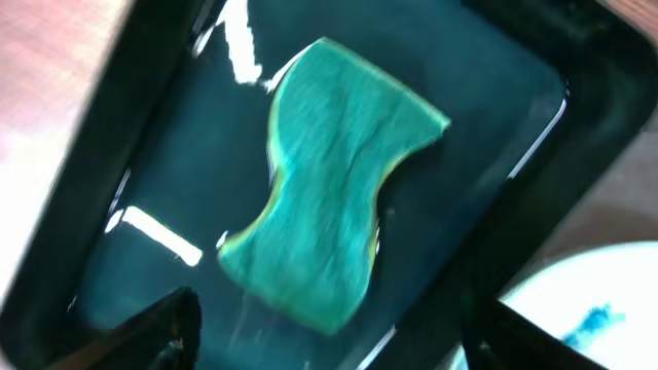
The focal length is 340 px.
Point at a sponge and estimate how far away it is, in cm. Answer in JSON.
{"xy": [329, 176], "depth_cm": 14.1}
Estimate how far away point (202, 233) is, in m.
0.182
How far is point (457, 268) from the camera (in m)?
0.180
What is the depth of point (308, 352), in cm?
19.7
